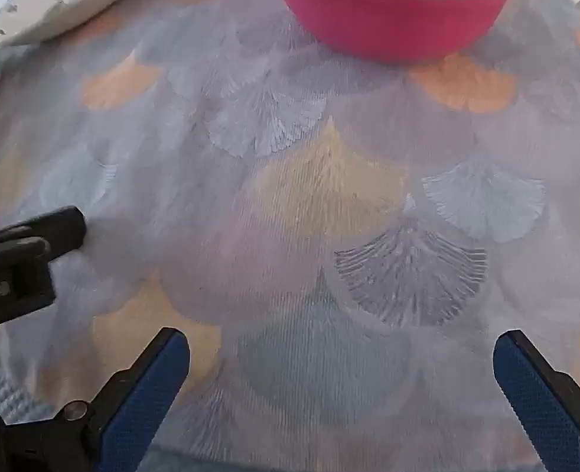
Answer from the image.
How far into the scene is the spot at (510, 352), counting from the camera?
Along the camera's viewing axis, the spot at (510, 352) is 9.0cm out.
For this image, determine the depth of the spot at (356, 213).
Seen from the camera, the spot at (356, 213) lies at a depth of 14.6cm.
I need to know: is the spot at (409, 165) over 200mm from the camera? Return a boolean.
false
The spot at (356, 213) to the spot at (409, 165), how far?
As the crow flies, the spot at (356, 213) to the spot at (409, 165) is 3.3cm.
